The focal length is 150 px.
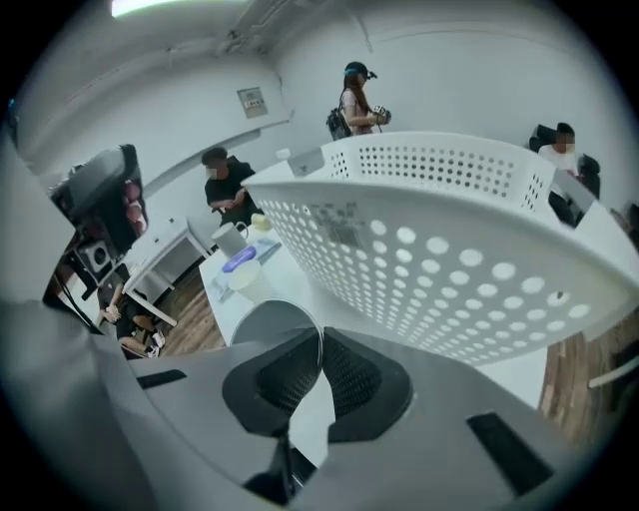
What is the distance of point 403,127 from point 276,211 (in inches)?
94.08

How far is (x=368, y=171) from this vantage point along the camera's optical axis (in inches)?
11.60

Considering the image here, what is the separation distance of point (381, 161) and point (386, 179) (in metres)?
0.04

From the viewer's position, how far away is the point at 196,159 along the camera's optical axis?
168.7cm

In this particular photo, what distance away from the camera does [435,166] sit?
196 mm

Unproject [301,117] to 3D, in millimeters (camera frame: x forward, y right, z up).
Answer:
(2259, -361, 2567)

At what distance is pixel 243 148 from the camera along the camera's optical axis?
83.52 inches

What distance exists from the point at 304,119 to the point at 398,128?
173.6 cm

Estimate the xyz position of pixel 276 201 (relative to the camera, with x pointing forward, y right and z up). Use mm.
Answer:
(151, -46, 56)

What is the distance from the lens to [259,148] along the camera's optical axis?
2310mm

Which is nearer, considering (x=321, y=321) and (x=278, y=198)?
(x=278, y=198)

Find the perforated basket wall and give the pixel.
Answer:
(450,241)

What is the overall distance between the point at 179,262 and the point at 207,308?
1264mm

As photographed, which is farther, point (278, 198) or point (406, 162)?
point (406, 162)

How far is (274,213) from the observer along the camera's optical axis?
17.8 centimetres

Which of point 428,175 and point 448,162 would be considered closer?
point 448,162

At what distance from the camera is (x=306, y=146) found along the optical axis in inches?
106.66

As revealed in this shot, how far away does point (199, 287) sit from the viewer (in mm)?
1691
